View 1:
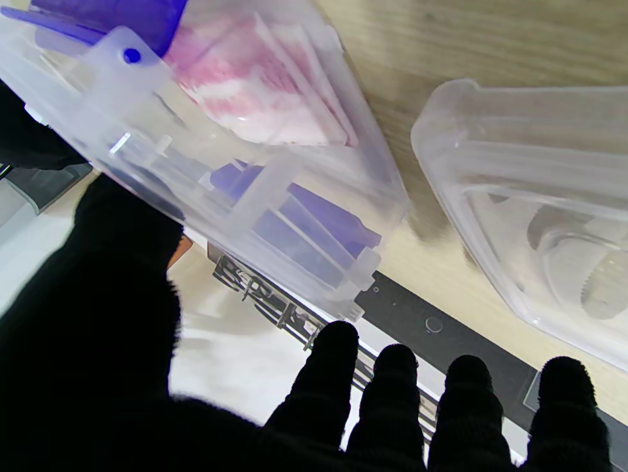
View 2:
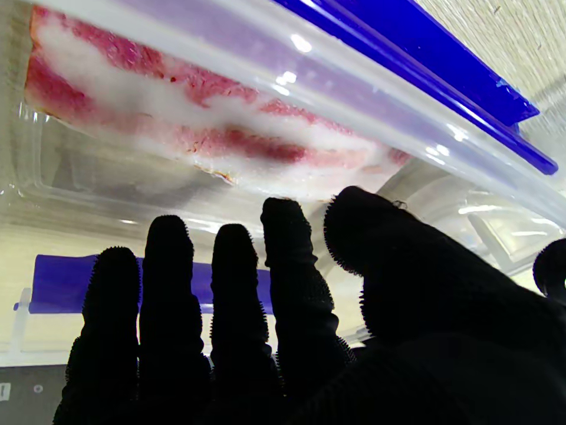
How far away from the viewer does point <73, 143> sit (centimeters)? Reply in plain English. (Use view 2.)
Close to 12 centimetres.
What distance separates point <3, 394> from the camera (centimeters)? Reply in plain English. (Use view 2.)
It's 30 centimetres away.
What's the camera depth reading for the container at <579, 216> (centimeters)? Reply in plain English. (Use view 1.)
Roughly 9 centimetres from the viewpoint.
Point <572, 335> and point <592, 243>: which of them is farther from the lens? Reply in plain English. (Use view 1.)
Point <572, 335> is more distant.
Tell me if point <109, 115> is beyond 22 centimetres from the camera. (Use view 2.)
No.
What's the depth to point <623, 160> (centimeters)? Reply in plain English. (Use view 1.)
Estimated at 7 centimetres.
